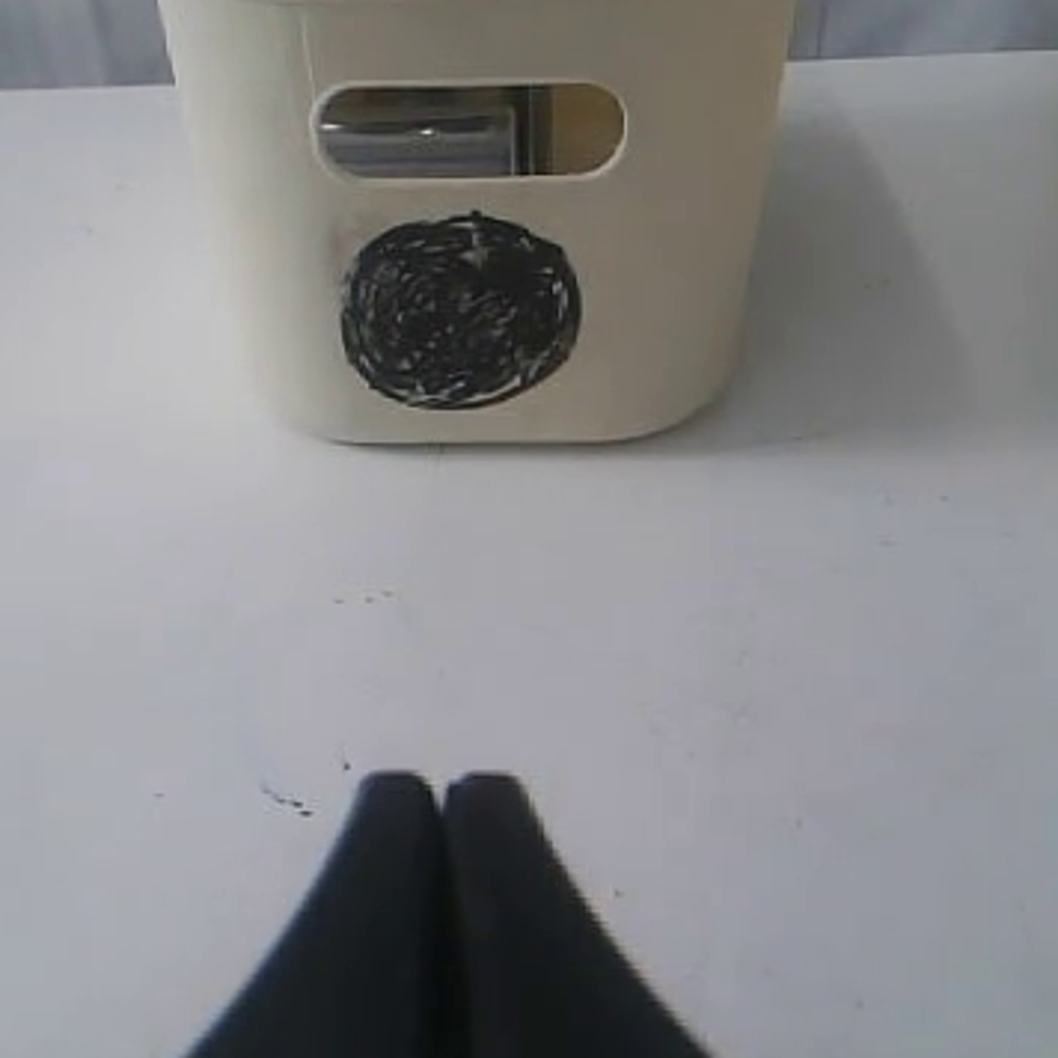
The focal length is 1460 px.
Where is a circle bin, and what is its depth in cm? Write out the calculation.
Location: (560, 301)
Edges: (191, 142), (771, 142)
Span in pixels = 771 - 191 = 580 px
Actual span ≈ 15.7 cm
Depth = focal length × actual span / span in pixels = 1460 × 15.7 / 580 = 39.5 cm
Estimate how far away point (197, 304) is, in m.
0.53
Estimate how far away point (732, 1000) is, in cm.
28.4
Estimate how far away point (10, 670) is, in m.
0.37
